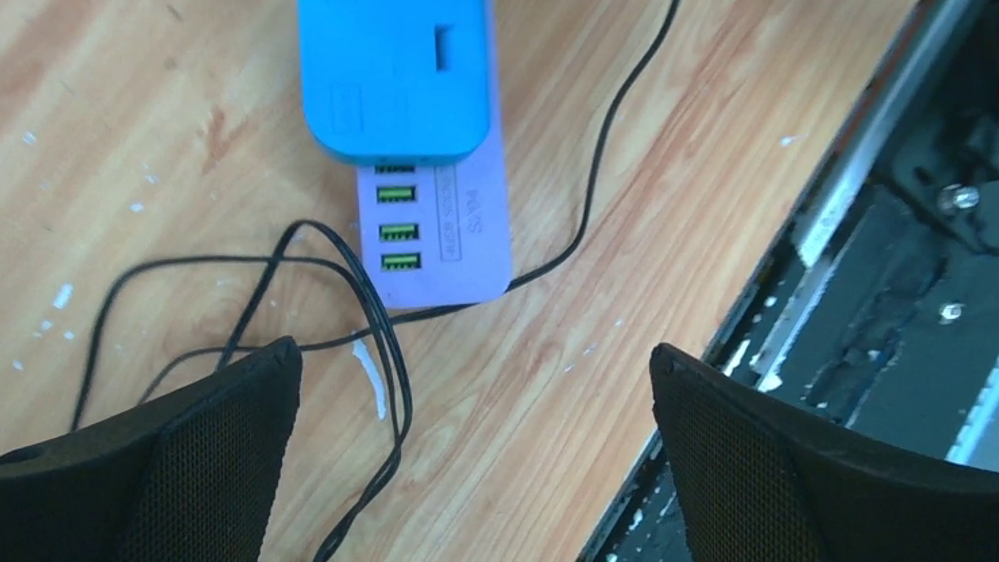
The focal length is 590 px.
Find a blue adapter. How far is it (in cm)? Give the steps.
Position in the image: (392, 3)
Edges: (301, 58), (488, 58)
Size in pixels = 488 − 301 = 187 px
True size ≈ 5.5 cm
Depth = focal length × true size ÷ size in pixels = 590 × 5.5 ÷ 187 = 17.4 cm
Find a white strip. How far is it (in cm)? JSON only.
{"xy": [359, 345], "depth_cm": 21.5}
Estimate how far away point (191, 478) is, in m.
0.10
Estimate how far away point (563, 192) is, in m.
0.23
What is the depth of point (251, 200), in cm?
20.8
